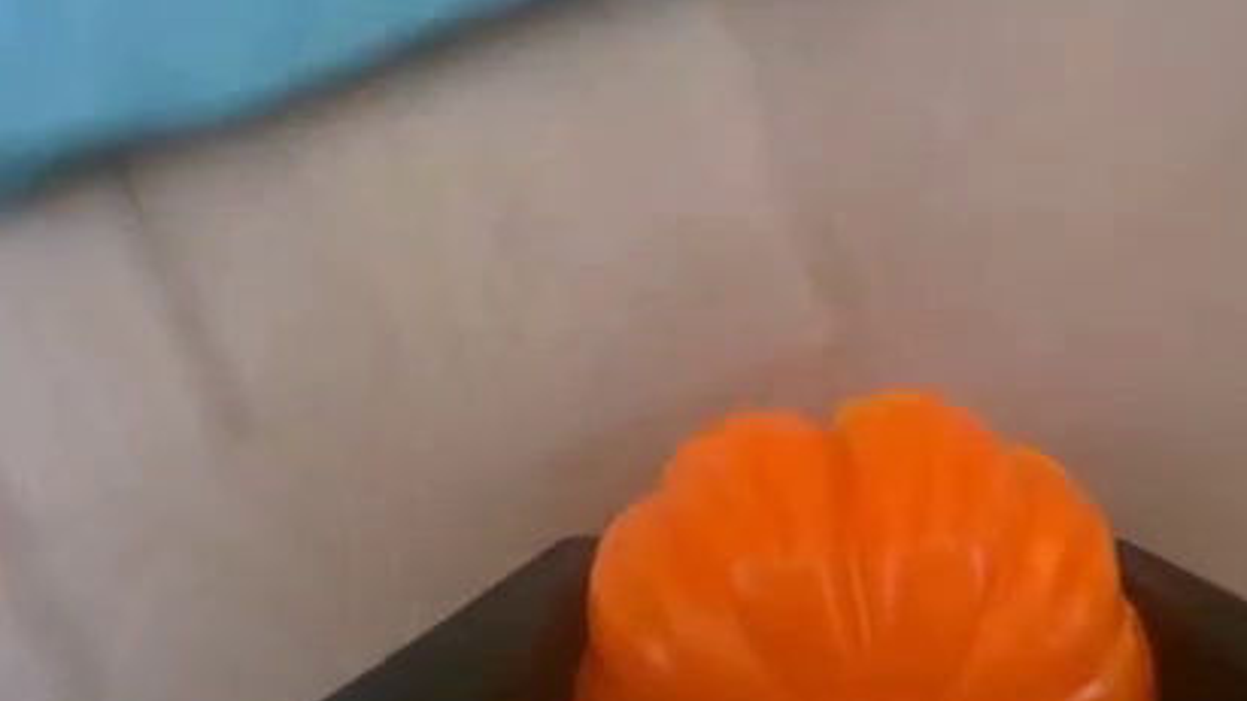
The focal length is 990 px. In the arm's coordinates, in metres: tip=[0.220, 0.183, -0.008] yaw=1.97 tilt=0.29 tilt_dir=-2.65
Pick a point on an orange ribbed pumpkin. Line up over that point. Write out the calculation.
Orange ribbed pumpkin: at (866, 669)
Spot straight below the gripper: (867, 582)
Gap right in the image ≈ -0.001 m
Gap up in the image ≈ 0.002 m
Image right, in the arm's axes = (cos(yaw), sin(yaw)) = (cos(1.97), sin(1.97)) = (-0.389, 0.921)
Image up, in the arm's axes = (-sin(yaw), cos(yaw)) = (-0.921, -0.389)
Move = gap right * image right + gap up * image up = -0.001 * (-0.389, 0.921) + 0.002 * (-0.921, -0.389) = (-0.001, -0.002) m
Target = tip + move = (0.220, 0.183) + (-0.001, -0.002) = (0.219, 0.181) m
Distance to move = sqrt((-0.001)^2 + (-0.002)^2) = 0.002 m
Already lined up (within 0.02 m)? 0.002 < 0.02, so yes
